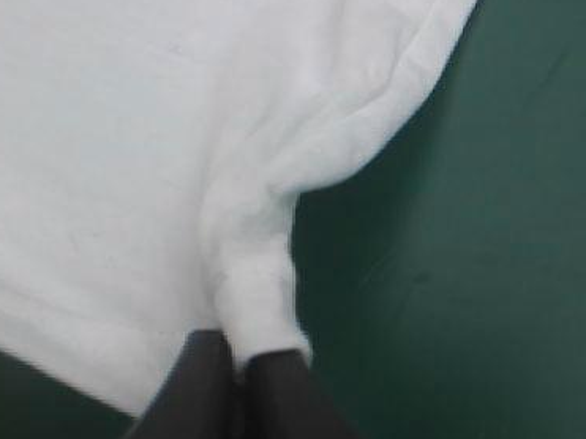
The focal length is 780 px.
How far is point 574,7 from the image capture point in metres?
0.24

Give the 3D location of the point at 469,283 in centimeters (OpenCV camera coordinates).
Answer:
(5.1, 1.8, 23.1)

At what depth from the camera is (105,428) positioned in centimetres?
24.1

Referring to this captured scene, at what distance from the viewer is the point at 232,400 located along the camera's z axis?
104 millimetres

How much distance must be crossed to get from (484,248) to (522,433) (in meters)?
0.05

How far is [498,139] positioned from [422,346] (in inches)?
2.59

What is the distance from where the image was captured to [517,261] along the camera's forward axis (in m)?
0.23

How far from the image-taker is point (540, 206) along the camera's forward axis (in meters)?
0.23

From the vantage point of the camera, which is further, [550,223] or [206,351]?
[550,223]

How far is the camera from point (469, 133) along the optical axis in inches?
9.47

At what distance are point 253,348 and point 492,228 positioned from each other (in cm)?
13.9

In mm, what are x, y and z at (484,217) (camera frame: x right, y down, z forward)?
(56, -1, 235)

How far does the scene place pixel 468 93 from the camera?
243 millimetres

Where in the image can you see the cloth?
[43, 78]

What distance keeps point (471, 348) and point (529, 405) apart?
21mm

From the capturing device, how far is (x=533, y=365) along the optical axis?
0.22 m
